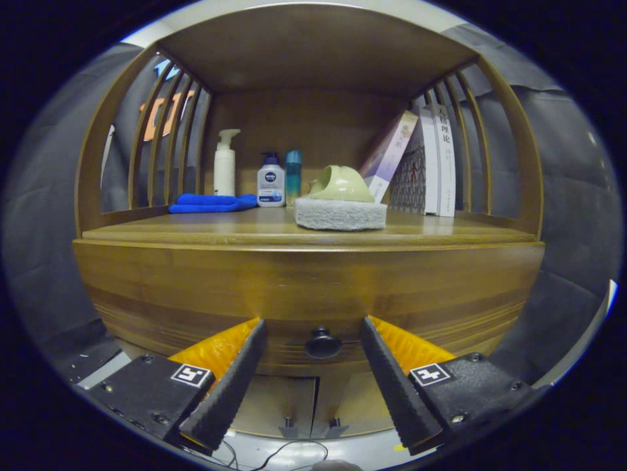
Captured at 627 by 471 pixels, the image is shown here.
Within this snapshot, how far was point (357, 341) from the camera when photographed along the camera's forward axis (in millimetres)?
144

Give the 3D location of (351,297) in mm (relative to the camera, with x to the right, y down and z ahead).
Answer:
(26, 48, 137)

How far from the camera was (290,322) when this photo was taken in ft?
0.454

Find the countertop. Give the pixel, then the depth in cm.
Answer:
(204, 232), 13.8 cm

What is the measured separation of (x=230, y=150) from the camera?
1.242ft

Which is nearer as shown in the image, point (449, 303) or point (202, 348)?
point (202, 348)

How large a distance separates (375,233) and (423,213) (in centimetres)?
24.9

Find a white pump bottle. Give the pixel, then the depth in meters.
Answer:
(225, 163), 0.377 meters

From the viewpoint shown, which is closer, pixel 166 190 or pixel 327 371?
pixel 327 371

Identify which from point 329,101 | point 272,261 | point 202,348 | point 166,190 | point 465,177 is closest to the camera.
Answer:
point 202,348

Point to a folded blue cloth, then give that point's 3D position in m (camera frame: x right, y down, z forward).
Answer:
[211,203], at (-0.174, -0.064, 0.327)

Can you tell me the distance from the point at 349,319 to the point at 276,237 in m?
0.085

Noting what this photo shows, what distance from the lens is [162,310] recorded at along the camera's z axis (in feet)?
0.437

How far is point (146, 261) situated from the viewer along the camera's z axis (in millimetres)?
125

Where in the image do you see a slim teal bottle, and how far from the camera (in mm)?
(293, 173), 434 mm

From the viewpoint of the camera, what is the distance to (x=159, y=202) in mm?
293

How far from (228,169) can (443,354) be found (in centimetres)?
45.2

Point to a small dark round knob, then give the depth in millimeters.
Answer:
(322, 343), 125 millimeters

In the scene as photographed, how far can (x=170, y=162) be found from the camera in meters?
0.300

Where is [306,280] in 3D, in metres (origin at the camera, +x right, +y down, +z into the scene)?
(-0.004, 0.034, 0.133)

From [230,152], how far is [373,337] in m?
0.433

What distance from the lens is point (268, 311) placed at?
136mm
